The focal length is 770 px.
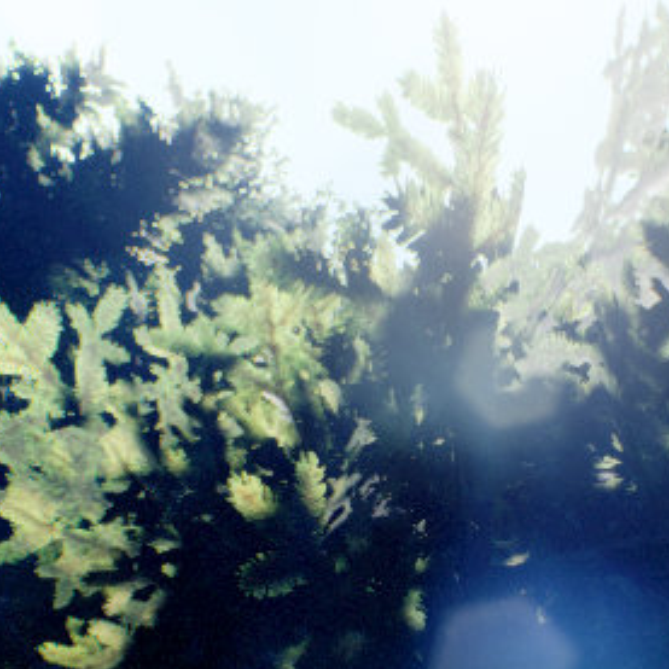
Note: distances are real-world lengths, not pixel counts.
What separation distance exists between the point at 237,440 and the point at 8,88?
75.7ft

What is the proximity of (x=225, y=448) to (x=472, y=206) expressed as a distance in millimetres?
3179

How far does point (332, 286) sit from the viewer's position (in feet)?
11.9

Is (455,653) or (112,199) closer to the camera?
(455,653)

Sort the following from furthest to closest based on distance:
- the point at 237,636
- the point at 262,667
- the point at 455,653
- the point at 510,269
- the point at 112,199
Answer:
1. the point at 112,199
2. the point at 262,667
3. the point at 237,636
4. the point at 510,269
5. the point at 455,653

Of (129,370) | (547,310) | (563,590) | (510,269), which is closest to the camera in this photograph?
(563,590)

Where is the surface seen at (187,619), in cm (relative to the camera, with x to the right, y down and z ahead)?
(-126, 246, 674)

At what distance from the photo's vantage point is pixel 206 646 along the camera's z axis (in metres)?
6.05

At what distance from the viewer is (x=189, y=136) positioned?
2528cm

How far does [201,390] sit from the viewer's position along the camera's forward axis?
6.07 meters

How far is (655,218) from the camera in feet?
19.1

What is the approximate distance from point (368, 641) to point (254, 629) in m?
2.03

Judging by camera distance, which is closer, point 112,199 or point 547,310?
point 547,310

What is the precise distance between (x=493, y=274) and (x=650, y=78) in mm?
2099

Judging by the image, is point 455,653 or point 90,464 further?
point 90,464

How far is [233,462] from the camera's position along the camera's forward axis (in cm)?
595

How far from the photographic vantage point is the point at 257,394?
6109mm

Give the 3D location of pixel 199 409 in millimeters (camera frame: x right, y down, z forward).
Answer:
(-965, 591, 6135)

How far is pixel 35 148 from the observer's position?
24.1 meters

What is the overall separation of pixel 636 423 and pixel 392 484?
1.33 m

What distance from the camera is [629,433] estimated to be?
602cm

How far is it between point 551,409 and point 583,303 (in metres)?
2.15

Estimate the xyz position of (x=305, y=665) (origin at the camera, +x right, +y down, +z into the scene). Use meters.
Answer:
(-0.17, 1.77, 4.03)
